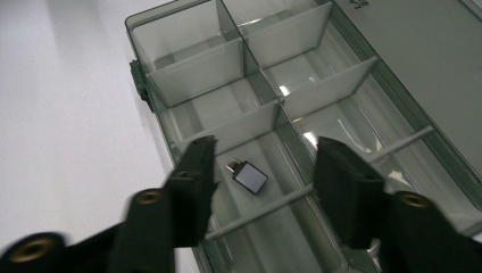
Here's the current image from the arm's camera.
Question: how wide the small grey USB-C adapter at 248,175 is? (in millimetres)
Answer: 14 millimetres.

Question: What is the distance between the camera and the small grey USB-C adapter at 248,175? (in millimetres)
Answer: 156 millimetres.

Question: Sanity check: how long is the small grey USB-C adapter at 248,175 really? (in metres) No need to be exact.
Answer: 0.03 metres.

